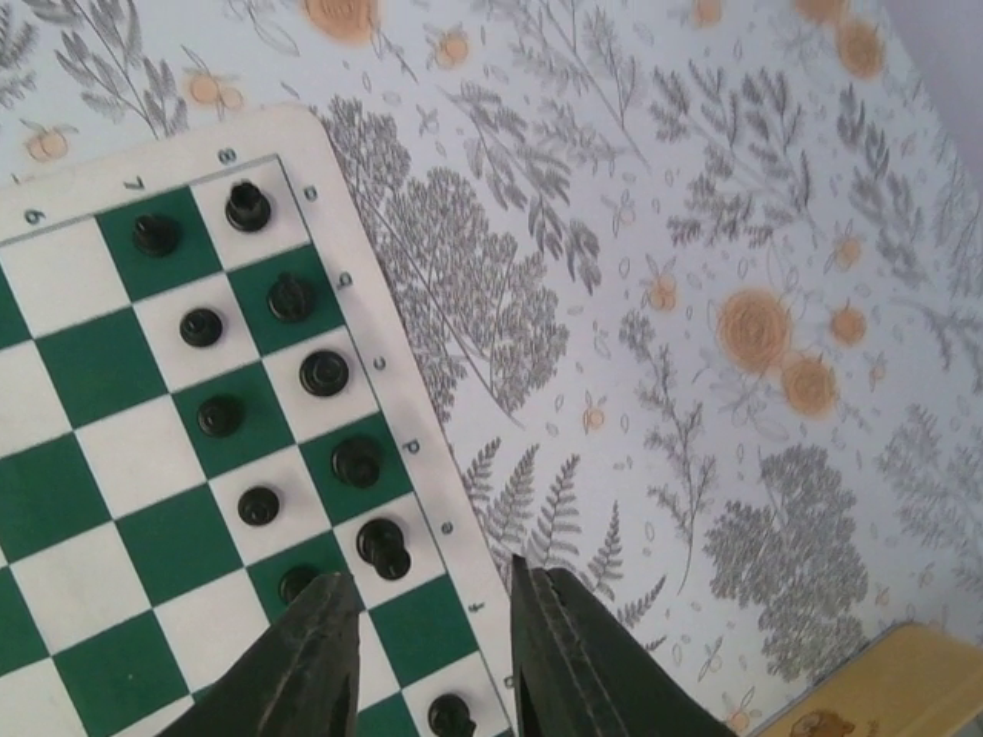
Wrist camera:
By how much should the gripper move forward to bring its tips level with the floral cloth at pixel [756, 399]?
About 0.213 meters.
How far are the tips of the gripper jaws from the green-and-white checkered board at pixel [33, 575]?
About 0.214 meters.
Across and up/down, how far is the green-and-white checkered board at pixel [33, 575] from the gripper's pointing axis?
Left 0.154 meters, down 0.099 meters.
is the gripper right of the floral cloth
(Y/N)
N.
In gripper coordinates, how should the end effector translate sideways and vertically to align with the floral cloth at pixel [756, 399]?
Right 0.147 meters, down 0.075 meters.
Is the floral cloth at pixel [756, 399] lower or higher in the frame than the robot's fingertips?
Higher.
